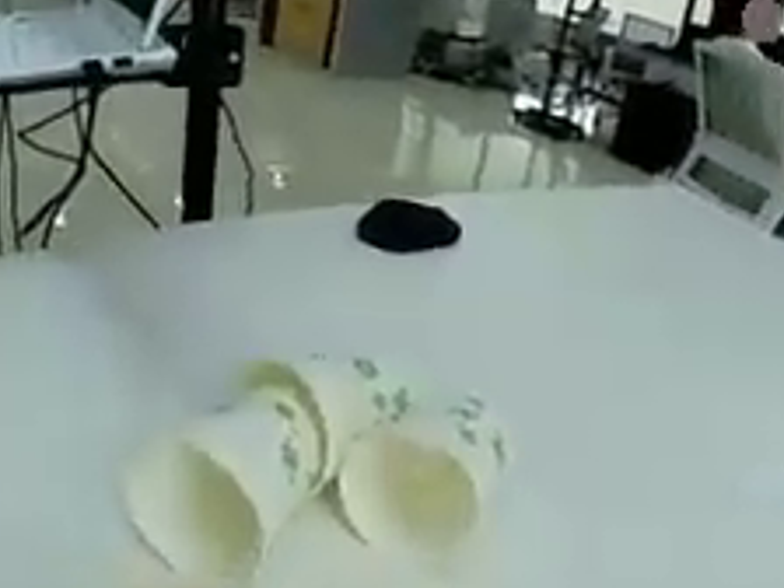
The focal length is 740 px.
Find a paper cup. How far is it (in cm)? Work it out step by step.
Location: (418, 477)
Opposite edges: (352, 520), (505, 443)
Size in pixels = sqrt((505 - 352)^2 + (520 - 443)^2) = 171 px
Physical size ≈ 8.3 cm
Distance from the camera = focal length * physical size / size in pixels = 740 * 8.3 / 171 = 35.9 cm
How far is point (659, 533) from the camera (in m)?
0.392
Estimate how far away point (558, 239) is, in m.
0.747
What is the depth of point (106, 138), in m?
3.280
